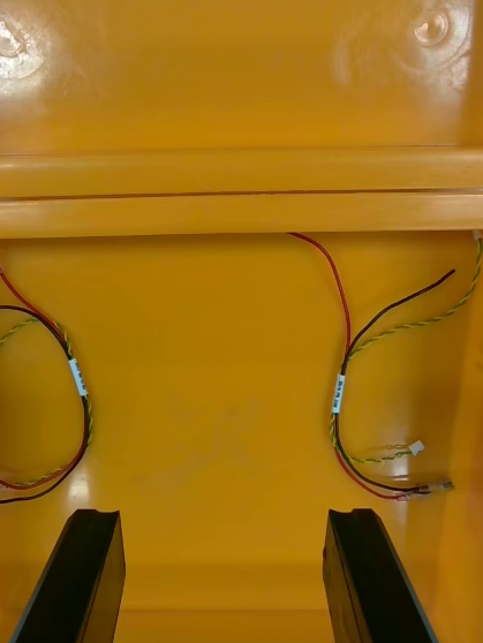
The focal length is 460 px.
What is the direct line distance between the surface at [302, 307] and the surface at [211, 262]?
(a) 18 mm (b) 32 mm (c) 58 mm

c

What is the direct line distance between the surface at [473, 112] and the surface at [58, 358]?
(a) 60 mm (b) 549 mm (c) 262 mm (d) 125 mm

c

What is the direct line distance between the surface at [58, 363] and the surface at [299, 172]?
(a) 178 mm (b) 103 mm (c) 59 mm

a

